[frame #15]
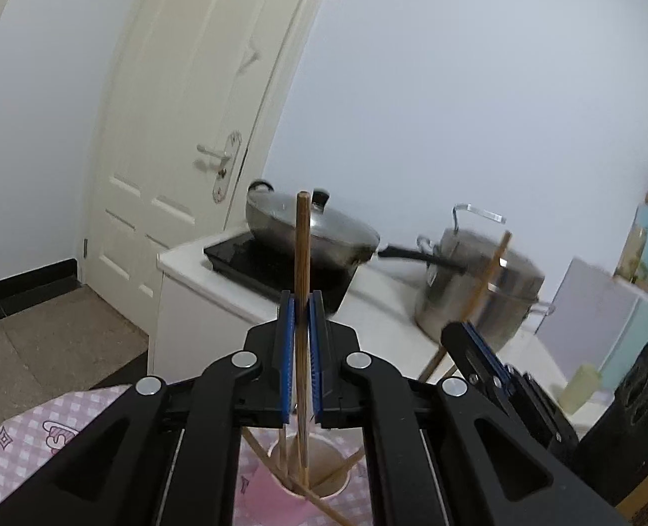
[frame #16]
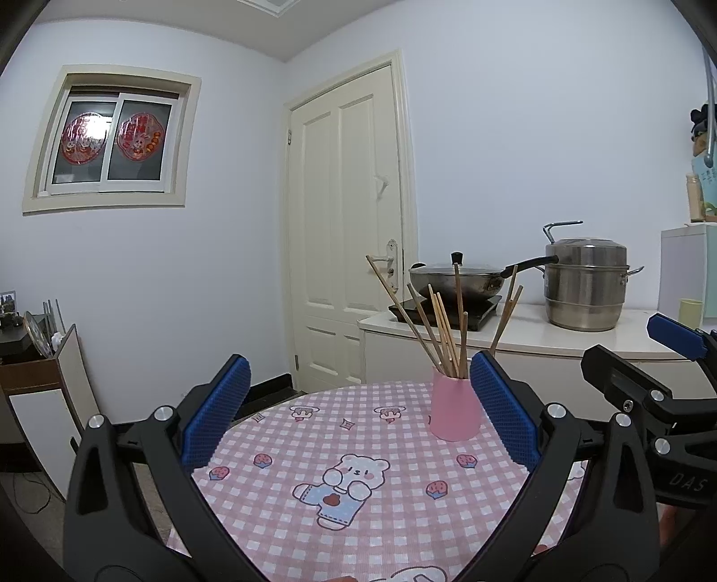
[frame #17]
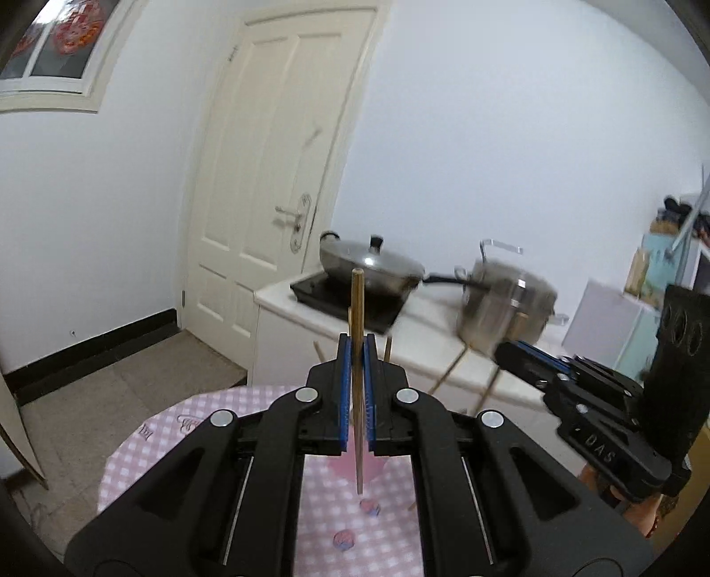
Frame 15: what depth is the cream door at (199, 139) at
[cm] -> Roughly 97 cm.
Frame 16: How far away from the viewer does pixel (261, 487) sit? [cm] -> It's 25 cm away.
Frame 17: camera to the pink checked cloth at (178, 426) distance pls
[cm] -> It's roughly 30 cm from the lens.
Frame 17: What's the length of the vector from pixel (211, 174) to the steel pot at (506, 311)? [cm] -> About 146 cm apart.
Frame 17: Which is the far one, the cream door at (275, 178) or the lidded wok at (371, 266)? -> The cream door is more distant.
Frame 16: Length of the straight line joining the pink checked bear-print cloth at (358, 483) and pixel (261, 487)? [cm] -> Close to 12 cm.
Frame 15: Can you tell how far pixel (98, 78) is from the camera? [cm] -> Roughly 97 cm.
